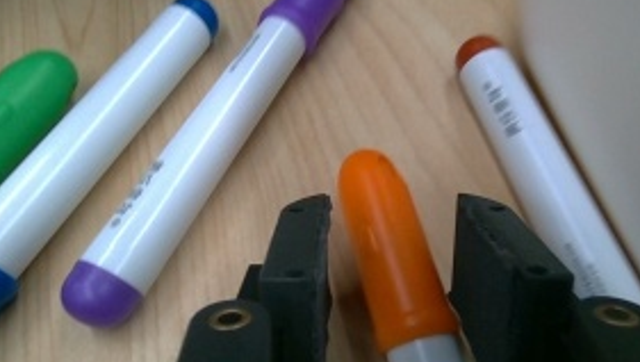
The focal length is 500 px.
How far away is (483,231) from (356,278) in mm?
44

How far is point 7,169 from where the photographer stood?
11.8 centimetres

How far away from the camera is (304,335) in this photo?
0.223ft

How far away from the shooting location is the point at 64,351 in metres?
0.106

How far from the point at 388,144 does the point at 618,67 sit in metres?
0.058

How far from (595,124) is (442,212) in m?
0.041

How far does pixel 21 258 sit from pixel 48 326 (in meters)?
0.016

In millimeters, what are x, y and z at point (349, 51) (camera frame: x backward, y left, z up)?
(-154, -10, 40)

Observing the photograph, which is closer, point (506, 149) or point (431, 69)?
point (506, 149)

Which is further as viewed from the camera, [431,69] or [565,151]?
[431,69]

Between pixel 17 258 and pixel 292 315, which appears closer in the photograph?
pixel 292 315

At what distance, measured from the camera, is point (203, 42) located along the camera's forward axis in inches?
5.65

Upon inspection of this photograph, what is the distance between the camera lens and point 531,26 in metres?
0.133

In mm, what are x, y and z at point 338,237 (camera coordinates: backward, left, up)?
(-120, -5, -14)

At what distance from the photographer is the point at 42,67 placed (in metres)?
0.127

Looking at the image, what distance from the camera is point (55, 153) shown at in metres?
0.115

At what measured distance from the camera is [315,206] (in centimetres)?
9.9
